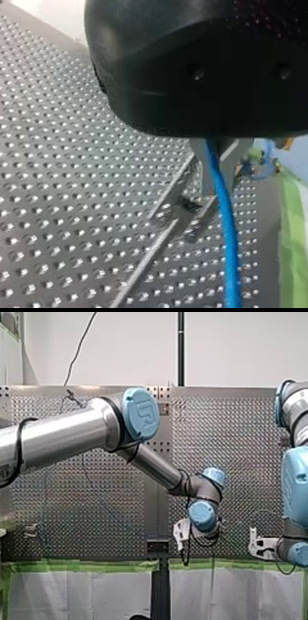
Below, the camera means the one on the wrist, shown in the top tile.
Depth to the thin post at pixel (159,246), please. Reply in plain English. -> The camera is separated from the thin post at pixel (159,246) by 23.5 centimeters.
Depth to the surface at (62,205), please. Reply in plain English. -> The camera is separated from the surface at (62,205) by 35.5 centimeters.
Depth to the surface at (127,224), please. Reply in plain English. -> The camera is separated from the surface at (127,224) by 37.5 centimeters.
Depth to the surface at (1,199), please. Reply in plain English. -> The camera is separated from the surface at (1,199) by 33.1 centimeters.
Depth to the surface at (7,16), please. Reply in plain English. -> The camera is separated from the surface at (7,16) by 61.9 centimeters.
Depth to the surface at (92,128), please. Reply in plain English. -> The camera is separated from the surface at (92,128) by 47.9 centimeters.
